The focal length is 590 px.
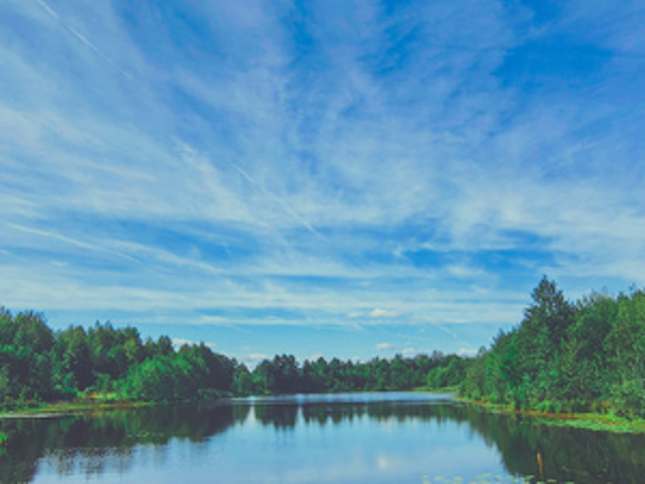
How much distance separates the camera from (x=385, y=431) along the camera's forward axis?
39390mm

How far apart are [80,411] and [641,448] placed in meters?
62.7

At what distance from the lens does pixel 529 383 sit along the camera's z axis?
5615 centimetres

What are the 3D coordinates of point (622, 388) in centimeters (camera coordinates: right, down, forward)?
(1992, 990, 3941)

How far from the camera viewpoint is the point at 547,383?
171 ft

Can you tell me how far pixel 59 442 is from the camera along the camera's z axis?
33812 mm

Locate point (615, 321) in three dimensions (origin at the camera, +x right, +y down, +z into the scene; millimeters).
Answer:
(24630, 6905, 49993)

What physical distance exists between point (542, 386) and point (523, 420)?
10.5 m

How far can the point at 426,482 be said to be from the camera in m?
18.6

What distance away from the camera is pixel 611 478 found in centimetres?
1678

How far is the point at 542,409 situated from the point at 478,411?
411 inches

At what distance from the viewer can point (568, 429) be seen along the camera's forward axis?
3433 centimetres

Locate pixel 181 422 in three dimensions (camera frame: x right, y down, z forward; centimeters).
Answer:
(-1243, 1605, 5133)

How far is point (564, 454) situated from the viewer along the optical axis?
74.7ft

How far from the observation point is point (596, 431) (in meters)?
31.8
